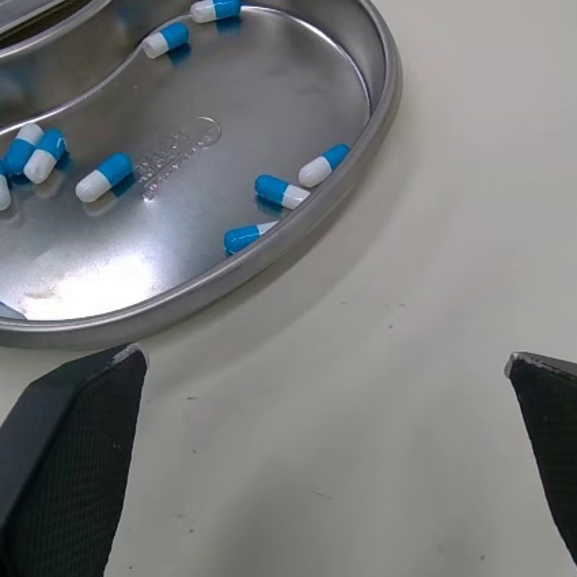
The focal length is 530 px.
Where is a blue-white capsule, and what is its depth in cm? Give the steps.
Position in the image: (173, 37)
Edge pixels: (144, 50), (188, 29)
Apparent size = sqrt((188 - 144)^2 + (50 - 29)^2) = 49 px
Real size ≈ 1.9 cm
Depth = focal length * real size / apparent size = 530 * 1.9 / 49 = 20.6 cm
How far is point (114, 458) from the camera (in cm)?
8.3
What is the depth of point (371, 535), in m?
0.13
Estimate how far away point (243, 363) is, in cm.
15.0
